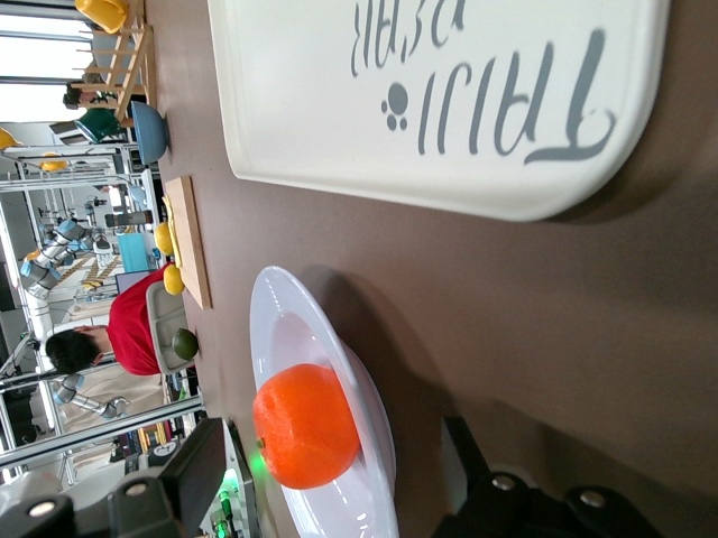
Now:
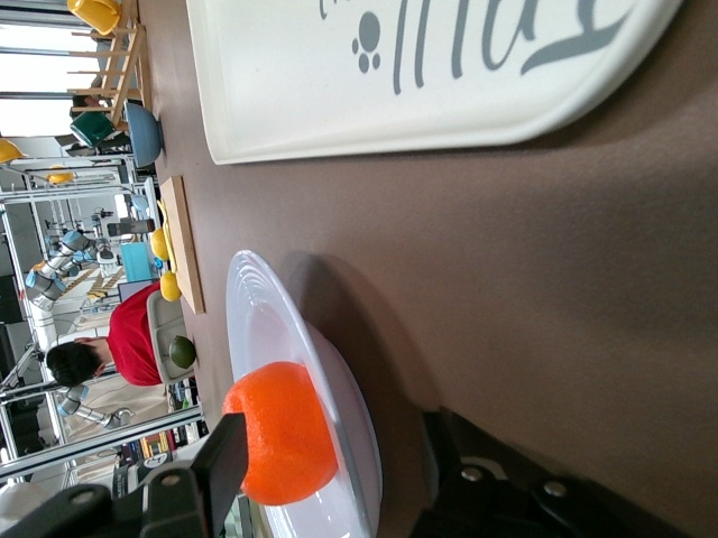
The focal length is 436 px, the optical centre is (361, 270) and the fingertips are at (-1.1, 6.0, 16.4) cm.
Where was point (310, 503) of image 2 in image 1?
[328, 489]
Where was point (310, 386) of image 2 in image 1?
[335, 386]
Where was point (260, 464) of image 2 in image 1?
[292, 454]
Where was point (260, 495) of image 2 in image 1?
[290, 481]
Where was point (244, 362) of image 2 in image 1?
[265, 362]
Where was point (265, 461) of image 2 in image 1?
[295, 451]
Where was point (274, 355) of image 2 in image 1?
[295, 358]
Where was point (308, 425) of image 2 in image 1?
[333, 420]
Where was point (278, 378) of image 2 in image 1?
[305, 379]
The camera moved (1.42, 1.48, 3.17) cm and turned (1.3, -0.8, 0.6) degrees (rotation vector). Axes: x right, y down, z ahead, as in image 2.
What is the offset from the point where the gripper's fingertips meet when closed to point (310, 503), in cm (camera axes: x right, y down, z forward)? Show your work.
Match in image 1: (328, 489)
Lens distortion: small
Without the rotation = (328, 489) rotated by (-1.3, 0.8, -0.6) degrees = (336, 502)
Shift in x = 336 − 310 = 26 px
Pixels from centre = 336 − 361 = -25 px
Depth = (focal length × move right − pixels from centre × move ahead) / shift = (436 × 1.42 − (-25) × 3.17) / 26 = (619.12 − (-79.25)) / 26 = 698.37 / 26 = 26.9 cm
Right of the camera ≈ -3.2 cm
Down from the camera ≈ 14.6 cm
Offset = (right, down, depth) − fingertips = (-3.2, 14.6, 26.9) − (-1.1, 6.0, 16.4) = (-2.1, 8.6, 10.5) cm
If I closed now, would that point be between the fingertips? no
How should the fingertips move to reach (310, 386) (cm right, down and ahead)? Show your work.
Match in image 1: (335, 386)
Lens distortion: small
Without the rotation = (335, 386) rotated by (-1.3, 0.8, -0.6) degrees = (342, 397)
Shift in x = 342 − 310 = 32 px
Pixels from centre = 342 − 361 = -19 px
Depth = (focal length × move right − pixels from centre × move ahead) / shift = (436 × 1.42 − (-19) × 3.17) / 32 = (619.12 − (-60.23)) / 32 = 679.35 / 32 = 21.2 cm
Right of the camera = (x − centre x) × depth / focal length = (310 − 361) × 21.2 / 436 = -2.5 cm
Down from the camera = (y − centre y) × depth / focal length = (386 − 270) × 21.2 / 436 = 5.6 cm
Offset = (right, down, depth) − fingertips = (-2.5, 5.6, 21.2) − (-1.1, 6.0, 16.4) = (-1.4, -0.4, 4.8) cm
If I closed now, would that point be between the fingertips? no
